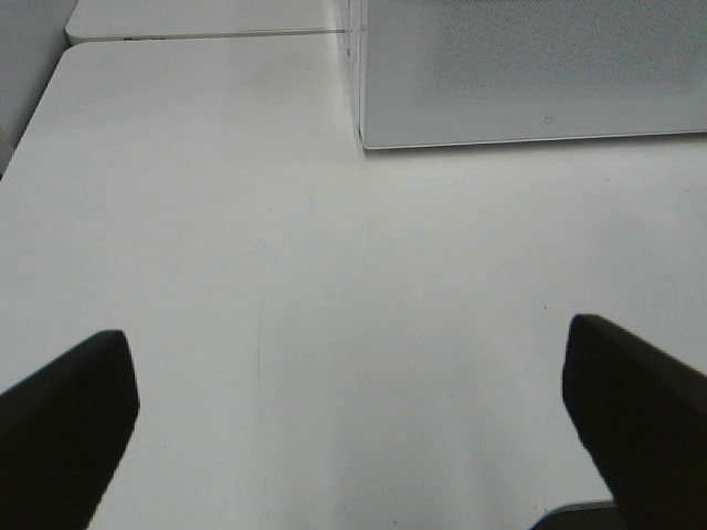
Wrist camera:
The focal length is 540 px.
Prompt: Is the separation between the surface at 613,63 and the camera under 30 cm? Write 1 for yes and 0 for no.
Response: 0

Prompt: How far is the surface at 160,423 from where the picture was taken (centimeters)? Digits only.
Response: 36.0

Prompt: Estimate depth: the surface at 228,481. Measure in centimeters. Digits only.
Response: 33.6

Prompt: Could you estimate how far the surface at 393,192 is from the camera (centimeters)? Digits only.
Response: 50.2

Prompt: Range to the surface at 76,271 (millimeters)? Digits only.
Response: 444

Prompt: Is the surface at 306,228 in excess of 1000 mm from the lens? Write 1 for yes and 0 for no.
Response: 0

